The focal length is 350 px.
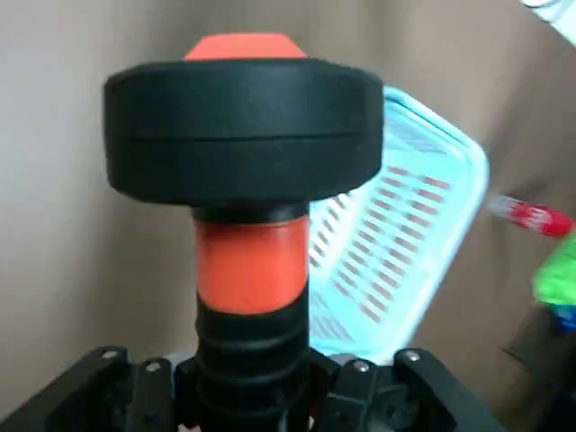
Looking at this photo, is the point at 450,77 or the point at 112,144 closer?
the point at 112,144

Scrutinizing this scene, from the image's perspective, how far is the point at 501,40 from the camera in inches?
23.91

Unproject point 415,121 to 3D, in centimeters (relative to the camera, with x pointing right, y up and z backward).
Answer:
(14.6, 11.6, -40.3)

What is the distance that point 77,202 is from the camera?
43.0cm

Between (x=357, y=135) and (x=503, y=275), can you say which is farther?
(x=503, y=275)

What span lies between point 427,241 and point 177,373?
0.429 metres

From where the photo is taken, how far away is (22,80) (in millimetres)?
373

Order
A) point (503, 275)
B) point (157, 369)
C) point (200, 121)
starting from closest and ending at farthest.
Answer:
point (200, 121), point (157, 369), point (503, 275)

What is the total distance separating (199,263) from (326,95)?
5.5 cm

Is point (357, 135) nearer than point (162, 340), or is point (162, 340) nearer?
point (357, 135)

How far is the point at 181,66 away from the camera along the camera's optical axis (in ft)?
0.216

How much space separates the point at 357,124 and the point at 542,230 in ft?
2.383

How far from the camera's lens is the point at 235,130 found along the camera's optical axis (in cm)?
6.7

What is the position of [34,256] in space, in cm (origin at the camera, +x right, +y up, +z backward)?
(-31.6, -4.5, -42.9)

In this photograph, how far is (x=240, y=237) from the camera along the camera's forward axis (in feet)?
0.286

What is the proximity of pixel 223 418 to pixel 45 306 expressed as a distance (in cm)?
46.5

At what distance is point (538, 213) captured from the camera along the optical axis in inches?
25.59

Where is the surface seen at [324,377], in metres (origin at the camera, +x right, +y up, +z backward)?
(0.011, -0.051, -0.113)

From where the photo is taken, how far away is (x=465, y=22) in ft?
1.860

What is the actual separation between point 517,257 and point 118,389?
942 mm

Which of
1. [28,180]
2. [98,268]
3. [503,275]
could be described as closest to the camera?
[28,180]

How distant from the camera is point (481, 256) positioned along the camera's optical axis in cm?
77.2

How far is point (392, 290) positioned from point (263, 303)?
1.470 feet
